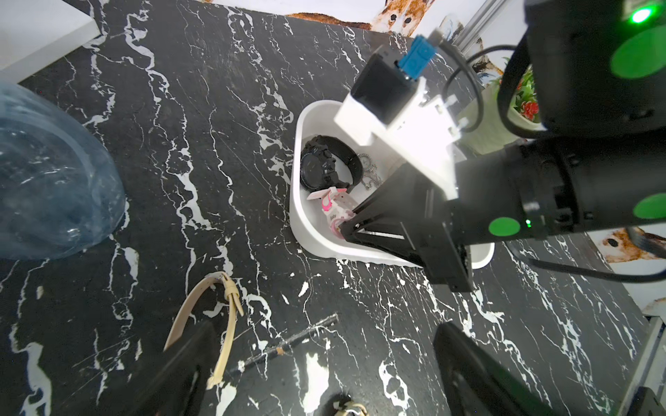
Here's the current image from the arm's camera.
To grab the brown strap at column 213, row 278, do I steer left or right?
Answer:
left
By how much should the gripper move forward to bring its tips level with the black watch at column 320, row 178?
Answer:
165 millimetres
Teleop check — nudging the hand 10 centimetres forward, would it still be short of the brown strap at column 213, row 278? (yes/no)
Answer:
no
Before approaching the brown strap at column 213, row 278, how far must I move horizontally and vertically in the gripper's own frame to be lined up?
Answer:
left 94 millimetres; down 53 millimetres
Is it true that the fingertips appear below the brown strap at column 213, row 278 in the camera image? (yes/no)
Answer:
yes
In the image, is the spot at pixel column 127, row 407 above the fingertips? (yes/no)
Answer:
no
